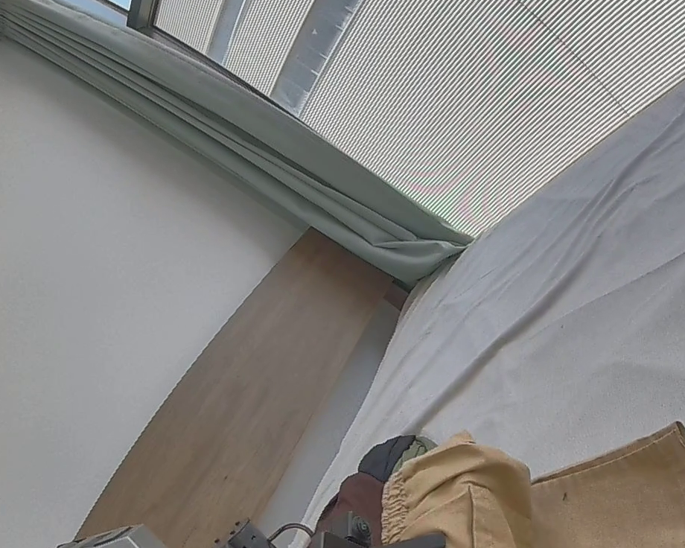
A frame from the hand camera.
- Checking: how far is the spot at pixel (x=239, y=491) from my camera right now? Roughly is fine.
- 91 cm.
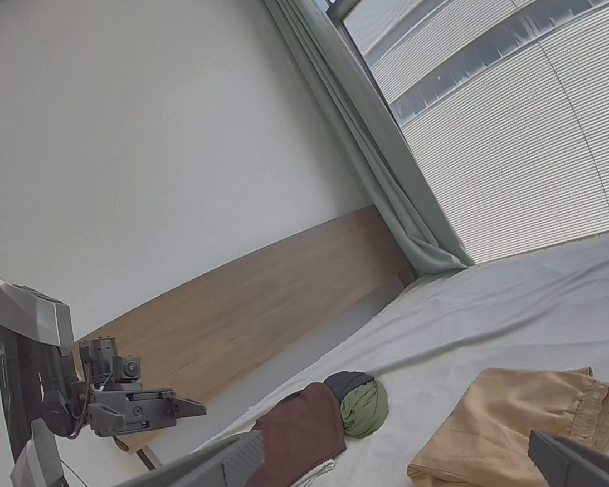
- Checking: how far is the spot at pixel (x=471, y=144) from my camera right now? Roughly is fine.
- 110 cm.
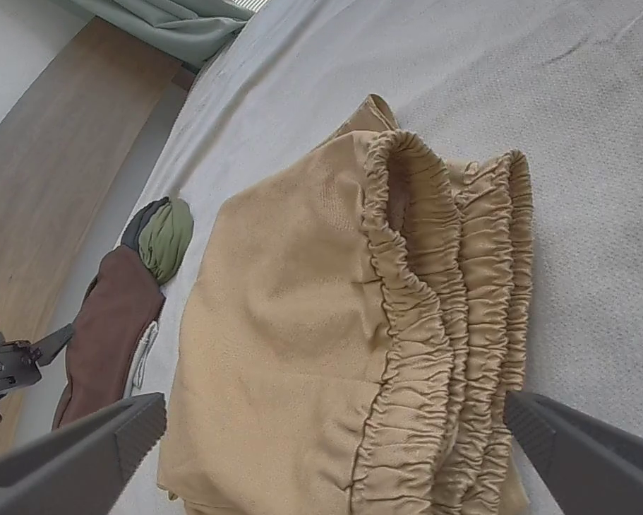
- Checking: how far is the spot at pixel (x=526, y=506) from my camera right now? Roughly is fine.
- 10 cm.
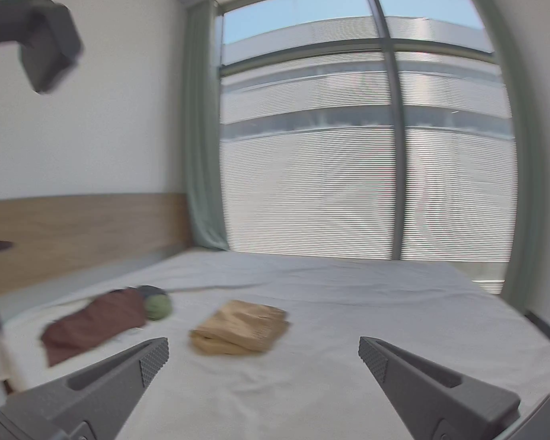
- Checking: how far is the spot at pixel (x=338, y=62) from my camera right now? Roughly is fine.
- 139 cm.
